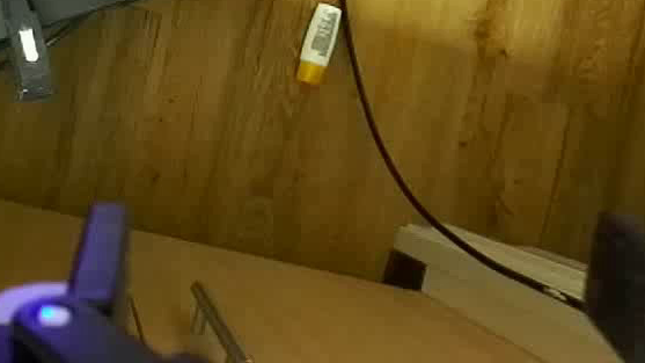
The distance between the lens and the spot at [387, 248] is 1.3m.
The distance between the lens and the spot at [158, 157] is 1.2m.
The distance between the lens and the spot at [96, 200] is 1.1m.
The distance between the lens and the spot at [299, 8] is 1.2m.
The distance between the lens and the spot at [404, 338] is 0.8m.
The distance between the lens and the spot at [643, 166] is 1.4m.
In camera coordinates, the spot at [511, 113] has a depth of 1.3m.
